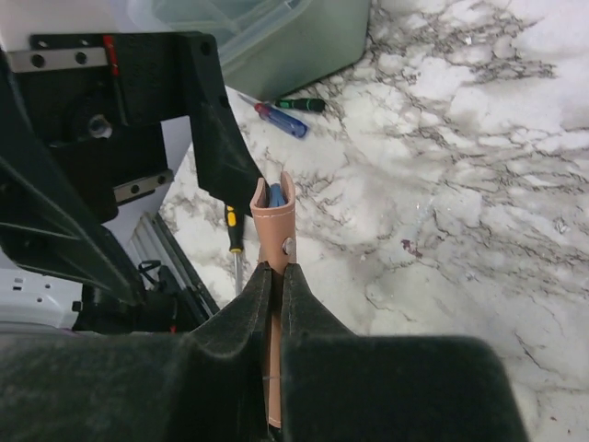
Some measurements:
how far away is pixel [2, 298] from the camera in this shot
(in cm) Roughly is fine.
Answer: 40 cm.
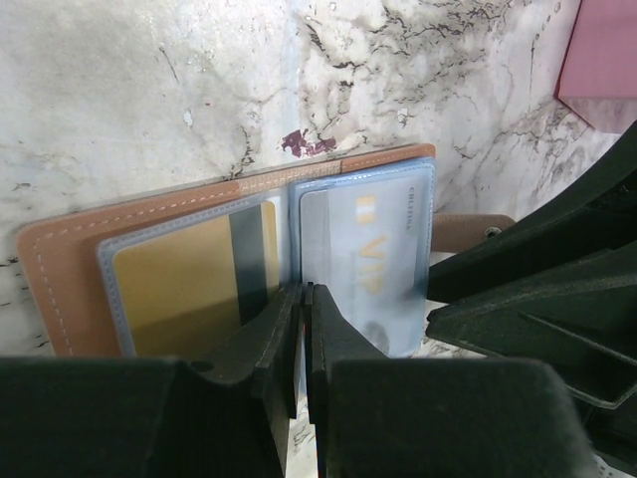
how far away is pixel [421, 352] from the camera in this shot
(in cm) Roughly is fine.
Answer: 25 cm.
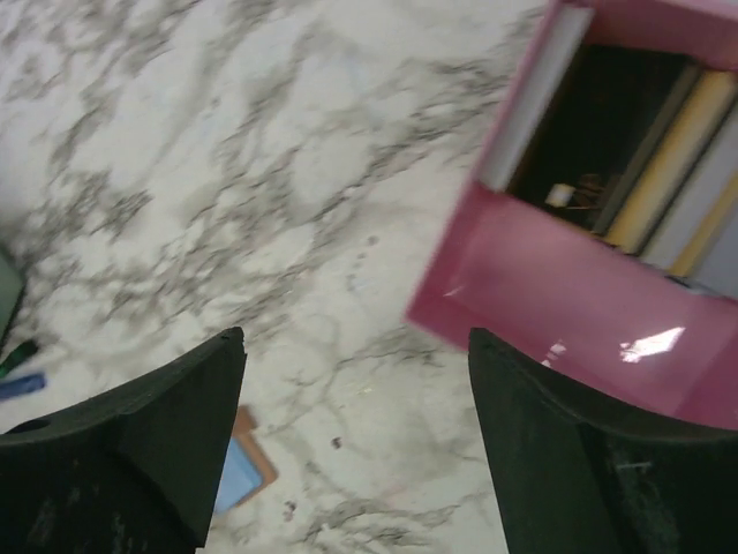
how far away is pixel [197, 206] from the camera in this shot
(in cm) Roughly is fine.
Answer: 36 cm.
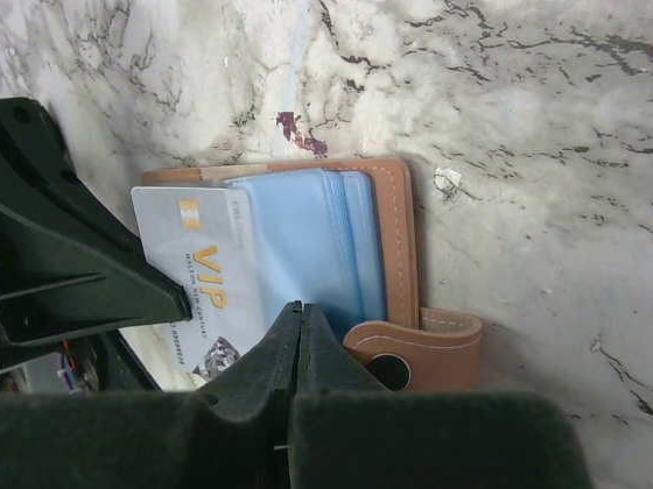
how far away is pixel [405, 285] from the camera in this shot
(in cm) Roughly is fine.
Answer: 12 cm.
